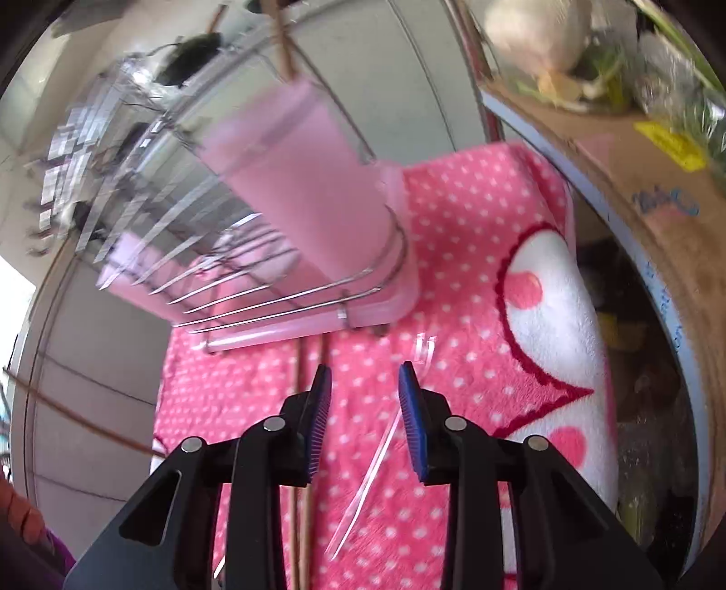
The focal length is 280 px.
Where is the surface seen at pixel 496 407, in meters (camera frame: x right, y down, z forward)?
(0.080, 0.066, 0.147)

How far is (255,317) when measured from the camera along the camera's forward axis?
0.748ft

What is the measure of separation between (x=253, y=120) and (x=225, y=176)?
1.01 inches

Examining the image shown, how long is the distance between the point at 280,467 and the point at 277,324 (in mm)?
161

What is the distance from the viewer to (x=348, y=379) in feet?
0.674

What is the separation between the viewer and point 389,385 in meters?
0.188

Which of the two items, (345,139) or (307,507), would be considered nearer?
(345,139)

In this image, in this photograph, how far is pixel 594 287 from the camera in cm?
39.8

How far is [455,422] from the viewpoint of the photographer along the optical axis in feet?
0.251

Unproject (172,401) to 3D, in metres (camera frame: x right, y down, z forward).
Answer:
(-0.260, 0.138, 0.294)

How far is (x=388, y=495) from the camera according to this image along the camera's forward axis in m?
0.151

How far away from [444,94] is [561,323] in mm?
863

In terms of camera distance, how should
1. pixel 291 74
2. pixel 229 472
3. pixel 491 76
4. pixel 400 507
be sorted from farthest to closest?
1. pixel 491 76
2. pixel 400 507
3. pixel 291 74
4. pixel 229 472

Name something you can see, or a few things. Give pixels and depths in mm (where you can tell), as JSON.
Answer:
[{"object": "clear plastic fork", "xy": [363, 494]}, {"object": "pink dotted cloth", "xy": [453, 218], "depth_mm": 223}]

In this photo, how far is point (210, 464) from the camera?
0.062 m

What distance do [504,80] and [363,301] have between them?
35.3cm

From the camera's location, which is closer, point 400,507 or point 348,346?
point 400,507

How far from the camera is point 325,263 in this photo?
0.523ft
